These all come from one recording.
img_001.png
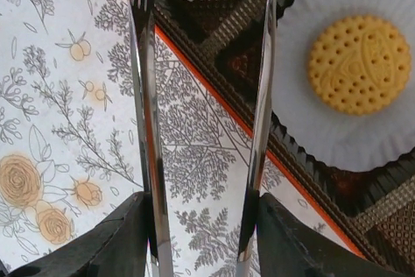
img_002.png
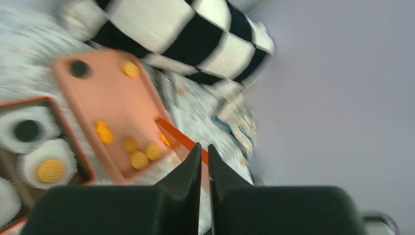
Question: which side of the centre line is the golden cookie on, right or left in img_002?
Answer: left

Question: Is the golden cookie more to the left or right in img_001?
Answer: right

